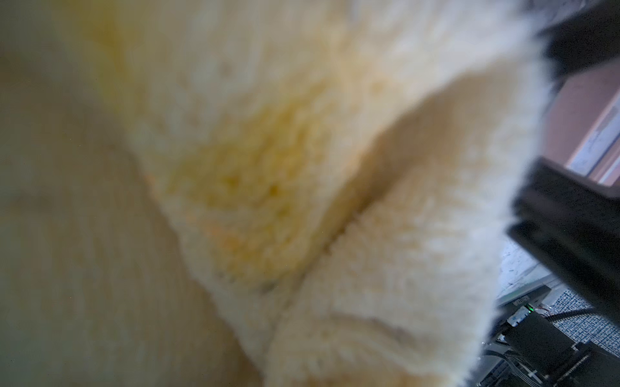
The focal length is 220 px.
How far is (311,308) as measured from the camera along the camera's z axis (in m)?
0.06

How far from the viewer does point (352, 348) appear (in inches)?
2.20

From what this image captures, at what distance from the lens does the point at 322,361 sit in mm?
56

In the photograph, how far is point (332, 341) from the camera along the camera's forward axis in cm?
5.7

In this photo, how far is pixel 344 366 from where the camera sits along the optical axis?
5.5 cm

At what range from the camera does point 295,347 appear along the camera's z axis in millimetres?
59
